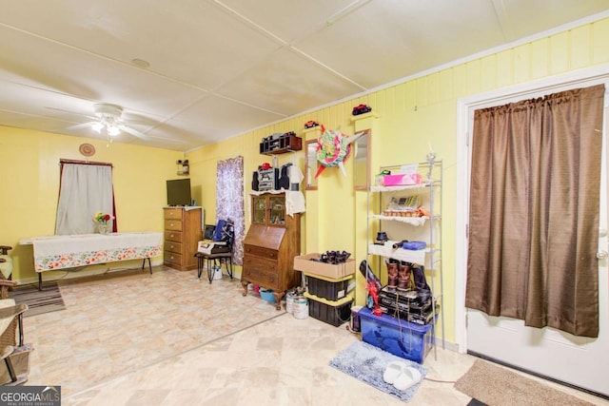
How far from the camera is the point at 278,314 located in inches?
127

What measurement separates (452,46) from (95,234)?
577 centimetres

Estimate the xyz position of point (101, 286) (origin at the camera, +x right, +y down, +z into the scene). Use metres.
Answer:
(-3.16, 1.30, 4.30)

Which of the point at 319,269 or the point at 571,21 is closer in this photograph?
the point at 571,21

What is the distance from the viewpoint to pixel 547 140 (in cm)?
198

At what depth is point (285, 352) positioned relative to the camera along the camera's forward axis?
2.38 m

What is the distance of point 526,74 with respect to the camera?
2.05 m

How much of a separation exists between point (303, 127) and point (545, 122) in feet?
8.09

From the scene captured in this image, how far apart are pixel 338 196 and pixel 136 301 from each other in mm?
2962

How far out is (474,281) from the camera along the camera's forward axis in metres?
2.31

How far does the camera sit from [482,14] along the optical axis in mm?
1790

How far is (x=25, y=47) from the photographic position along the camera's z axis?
83.4 inches

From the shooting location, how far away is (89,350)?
7.99 feet

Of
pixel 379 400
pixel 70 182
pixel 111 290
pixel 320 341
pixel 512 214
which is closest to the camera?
pixel 379 400

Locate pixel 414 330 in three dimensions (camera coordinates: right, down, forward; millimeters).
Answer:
(862, 1001, 2172)

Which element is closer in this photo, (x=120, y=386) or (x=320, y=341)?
(x=120, y=386)

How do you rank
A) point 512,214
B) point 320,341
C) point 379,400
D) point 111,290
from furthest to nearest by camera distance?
1. point 111,290
2. point 320,341
3. point 512,214
4. point 379,400

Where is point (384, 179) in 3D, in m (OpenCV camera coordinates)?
(0.73, -0.22, 2.53)

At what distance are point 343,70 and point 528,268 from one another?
2.20 metres

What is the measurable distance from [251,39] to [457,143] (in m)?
1.86

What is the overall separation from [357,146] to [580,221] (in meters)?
1.87

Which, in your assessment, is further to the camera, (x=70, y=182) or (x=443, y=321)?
(x=70, y=182)

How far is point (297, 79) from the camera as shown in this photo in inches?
106
